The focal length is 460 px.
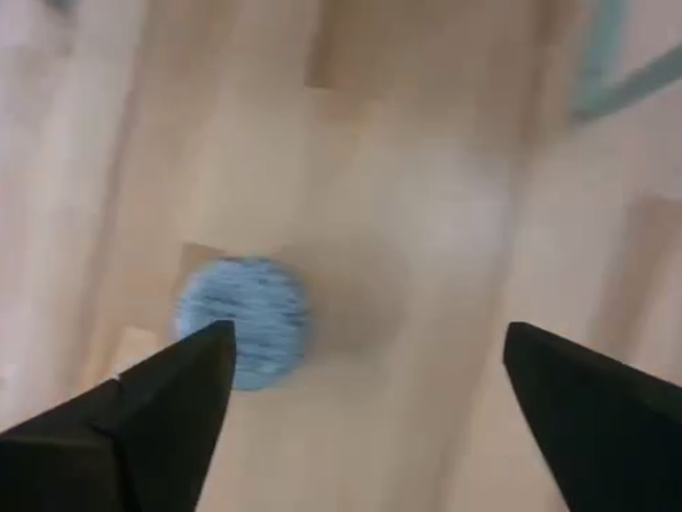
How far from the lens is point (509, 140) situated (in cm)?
24.4

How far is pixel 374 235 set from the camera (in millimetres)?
247

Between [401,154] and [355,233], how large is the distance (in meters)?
0.05

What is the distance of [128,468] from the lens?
0.06 m

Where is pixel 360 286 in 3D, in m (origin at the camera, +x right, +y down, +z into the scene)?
(0.010, 0.016, 0.247)

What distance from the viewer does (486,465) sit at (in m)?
0.24

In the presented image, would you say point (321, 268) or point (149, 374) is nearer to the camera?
point (149, 374)

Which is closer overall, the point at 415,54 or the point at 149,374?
the point at 149,374

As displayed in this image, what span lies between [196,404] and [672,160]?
0.26 m

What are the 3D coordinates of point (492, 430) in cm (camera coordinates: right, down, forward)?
(7.9, 9.2, 24.2)

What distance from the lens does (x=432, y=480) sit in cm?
24.3

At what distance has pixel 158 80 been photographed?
255mm

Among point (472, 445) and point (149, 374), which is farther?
point (472, 445)

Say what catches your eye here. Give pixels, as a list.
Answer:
- blue holder (243, 322)

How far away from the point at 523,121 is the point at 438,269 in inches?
3.53

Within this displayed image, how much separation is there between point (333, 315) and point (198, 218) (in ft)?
0.30

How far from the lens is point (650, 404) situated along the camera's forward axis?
67 millimetres

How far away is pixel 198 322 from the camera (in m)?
0.21
